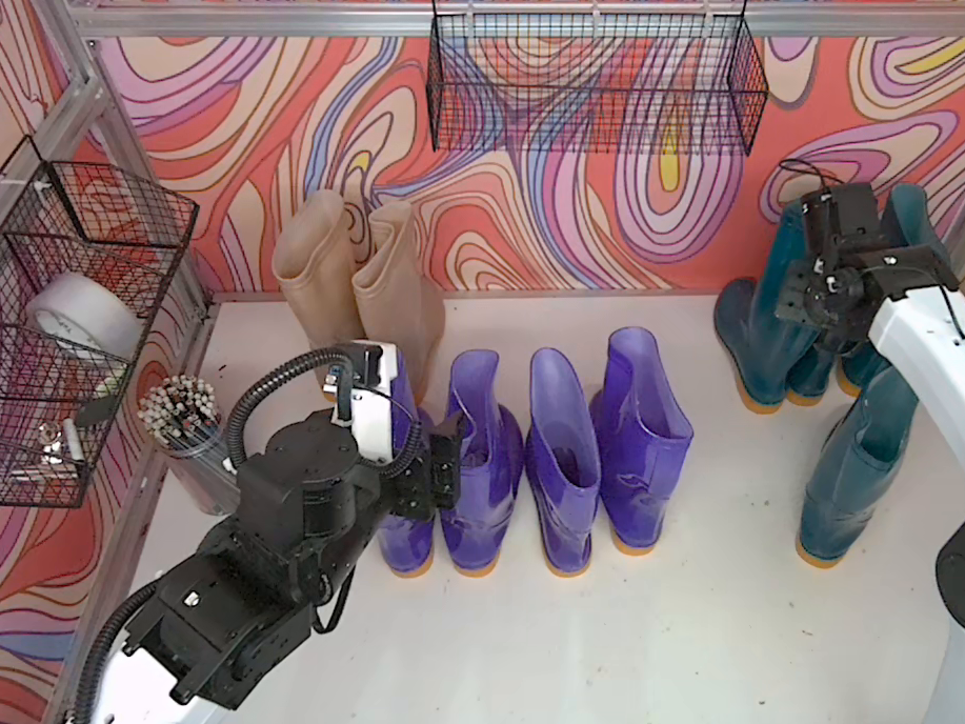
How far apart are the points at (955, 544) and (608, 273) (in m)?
0.774
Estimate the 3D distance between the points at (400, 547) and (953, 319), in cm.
60.7
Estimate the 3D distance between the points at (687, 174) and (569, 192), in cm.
17.2
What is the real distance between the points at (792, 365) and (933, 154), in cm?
38.6
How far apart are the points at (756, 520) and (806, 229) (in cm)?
40.9
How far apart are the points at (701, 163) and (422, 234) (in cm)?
42.6
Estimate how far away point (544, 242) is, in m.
1.199
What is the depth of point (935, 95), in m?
1.014
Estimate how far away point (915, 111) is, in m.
1.029
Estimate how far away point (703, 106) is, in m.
1.030
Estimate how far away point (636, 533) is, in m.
0.914
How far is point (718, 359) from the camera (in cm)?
115.4
